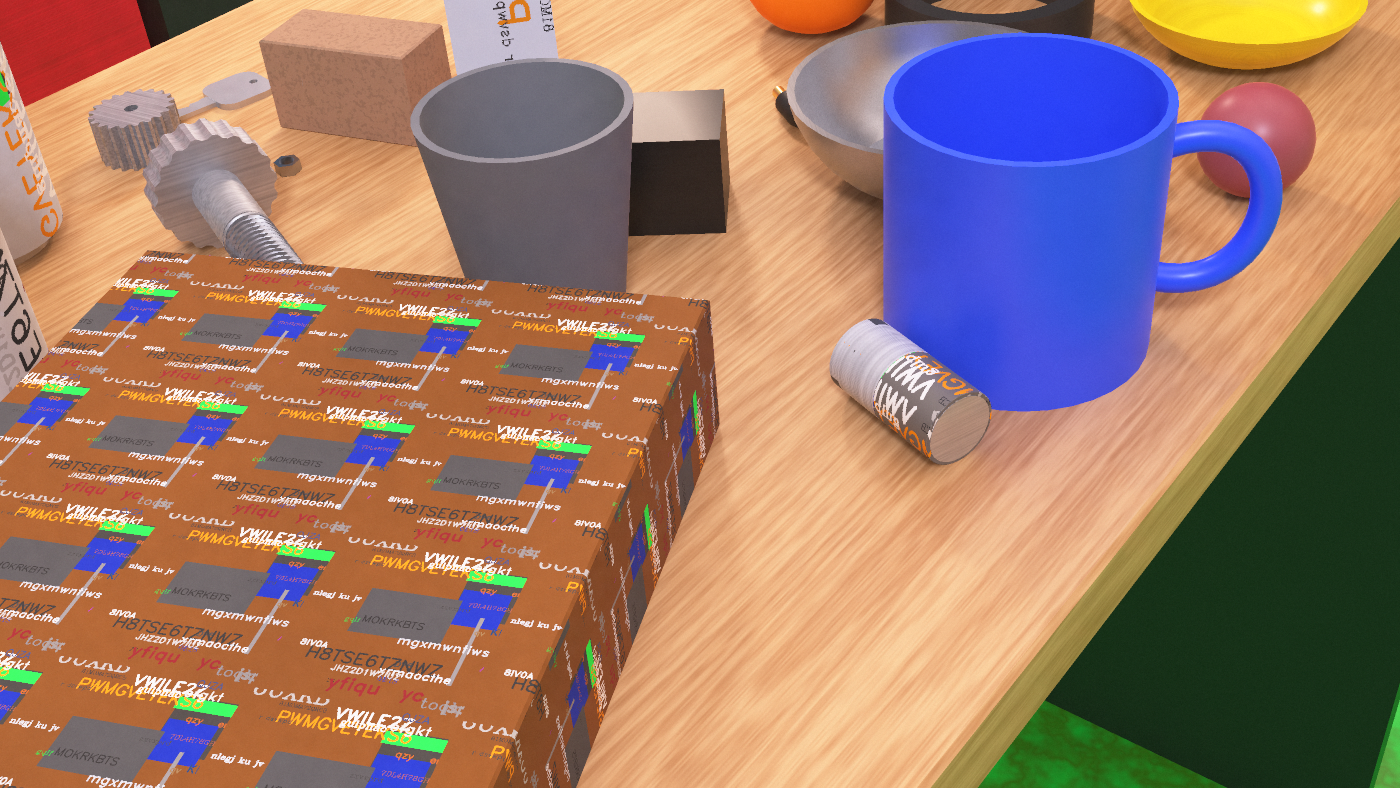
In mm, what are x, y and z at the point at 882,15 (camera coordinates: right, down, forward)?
(87, -181, 754)

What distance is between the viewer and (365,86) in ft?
2.203

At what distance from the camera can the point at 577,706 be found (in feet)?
1.296

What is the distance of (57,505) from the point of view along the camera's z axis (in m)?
0.427

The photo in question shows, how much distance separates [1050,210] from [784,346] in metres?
0.117

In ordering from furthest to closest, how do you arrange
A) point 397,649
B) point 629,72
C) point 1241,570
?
1. point 1241,570
2. point 629,72
3. point 397,649

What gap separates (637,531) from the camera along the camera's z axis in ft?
1.417

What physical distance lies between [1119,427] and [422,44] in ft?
1.118

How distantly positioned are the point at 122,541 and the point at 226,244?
7.50 inches

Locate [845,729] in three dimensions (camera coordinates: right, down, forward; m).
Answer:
(0.038, 0.087, 0.411)

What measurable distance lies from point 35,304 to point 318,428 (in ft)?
0.716

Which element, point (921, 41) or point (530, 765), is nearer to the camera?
point (530, 765)

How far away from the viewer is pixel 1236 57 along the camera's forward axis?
0.660 metres

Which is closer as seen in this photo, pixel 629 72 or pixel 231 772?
pixel 231 772

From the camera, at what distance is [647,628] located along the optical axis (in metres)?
0.444

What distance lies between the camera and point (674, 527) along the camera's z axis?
1.544 ft

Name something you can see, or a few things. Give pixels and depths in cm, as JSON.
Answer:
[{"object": "gear", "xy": [132, 127], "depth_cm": 67.2}, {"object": "nut", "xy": [287, 165], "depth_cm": 66.6}]

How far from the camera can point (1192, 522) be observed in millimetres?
1089
